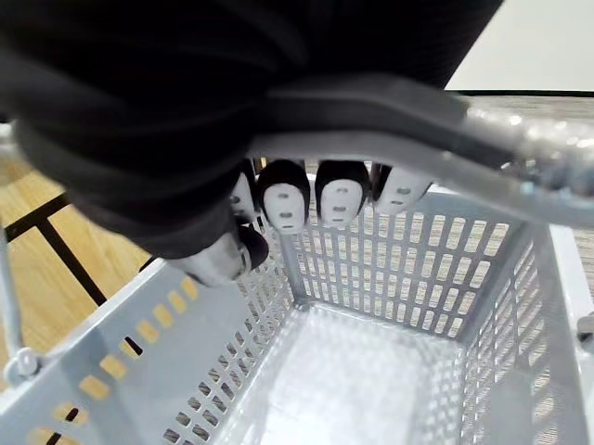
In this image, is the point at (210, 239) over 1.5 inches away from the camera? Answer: Yes.
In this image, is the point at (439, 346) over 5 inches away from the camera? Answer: Yes.
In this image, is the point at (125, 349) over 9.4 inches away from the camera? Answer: No.
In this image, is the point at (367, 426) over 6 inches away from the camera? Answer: Yes.
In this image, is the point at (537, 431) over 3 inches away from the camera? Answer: Yes.
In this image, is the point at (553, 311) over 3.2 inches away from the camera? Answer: Yes.
